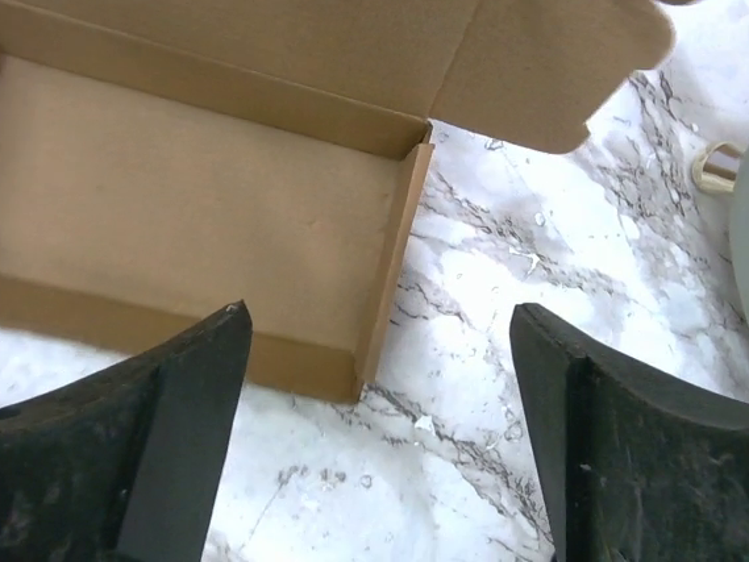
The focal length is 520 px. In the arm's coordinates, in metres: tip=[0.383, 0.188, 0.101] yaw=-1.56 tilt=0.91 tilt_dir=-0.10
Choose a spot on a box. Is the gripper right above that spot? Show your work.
Box: at (212, 104)
Going straight down, the gripper lands at: (363, 297)
Gap right in the picture: about -0.061 m
Gap up in the picture: about 0.081 m
Picture right, in the arm's axes = (cos(yaw), sin(yaw)) = (cos(-1.56), sin(-1.56)) = (0.011, -1.000)
Picture up, in the arm's axes = (-sin(yaw), cos(yaw)) = (1.000, 0.011)
Move = gap right * picture right + gap up * picture up = -0.061 * (0.011, -1.000) + 0.081 * (1.000, 0.011) = (0.080, 0.062) m
Goal = tip + move = (0.383, 0.188) + (0.080, 0.062) = (0.463, 0.250) m
Length of the move = sqrt(0.080^2 + 0.062^2) = 0.101 m
Lined up (within 0.02 m)? 0.101 >= 0.02, so no
